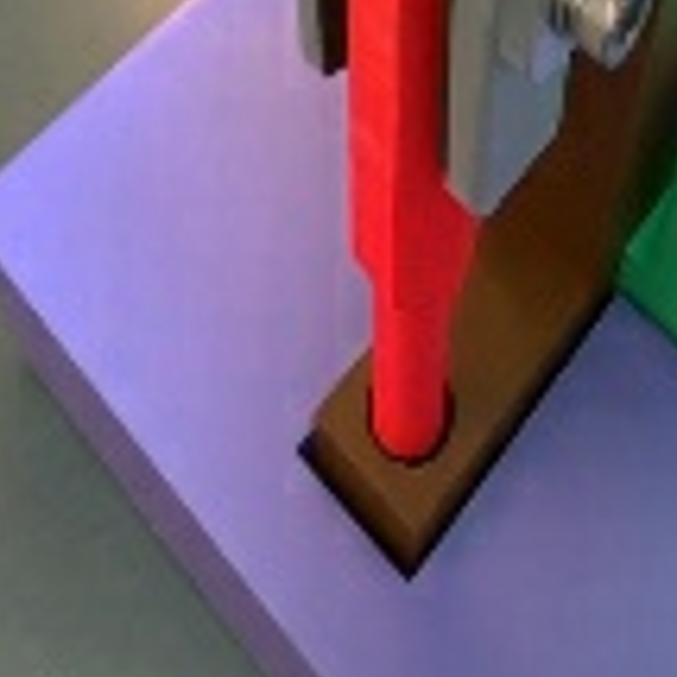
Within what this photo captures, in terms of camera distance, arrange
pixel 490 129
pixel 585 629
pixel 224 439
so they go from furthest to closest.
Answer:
pixel 224 439
pixel 585 629
pixel 490 129

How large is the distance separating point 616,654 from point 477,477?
0.040 m

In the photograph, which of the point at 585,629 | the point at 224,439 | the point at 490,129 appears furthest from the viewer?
the point at 224,439

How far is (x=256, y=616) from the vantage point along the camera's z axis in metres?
0.219

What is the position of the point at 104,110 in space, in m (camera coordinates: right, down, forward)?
(-0.061, -0.045, 0.260)

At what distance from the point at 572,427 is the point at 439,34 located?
0.102m

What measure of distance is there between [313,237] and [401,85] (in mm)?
103

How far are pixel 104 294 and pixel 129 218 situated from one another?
0.058 feet

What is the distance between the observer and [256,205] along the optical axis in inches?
9.71

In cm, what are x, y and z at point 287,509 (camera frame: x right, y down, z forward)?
(-1.1, 2.7, 21.4)

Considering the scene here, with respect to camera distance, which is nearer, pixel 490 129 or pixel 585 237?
pixel 490 129

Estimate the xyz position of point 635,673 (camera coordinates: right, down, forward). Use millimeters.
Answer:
(60, 50, 197)

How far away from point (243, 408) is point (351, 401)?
2.7 cm

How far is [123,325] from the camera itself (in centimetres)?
23.4

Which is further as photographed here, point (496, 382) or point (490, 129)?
point (496, 382)

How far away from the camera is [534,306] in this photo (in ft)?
0.721

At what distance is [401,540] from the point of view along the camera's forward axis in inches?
8.12

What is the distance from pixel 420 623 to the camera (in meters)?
0.203

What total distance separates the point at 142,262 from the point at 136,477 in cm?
4.1

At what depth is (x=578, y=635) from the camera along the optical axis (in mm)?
201

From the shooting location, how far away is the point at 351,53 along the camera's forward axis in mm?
148

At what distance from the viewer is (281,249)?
9.50 inches
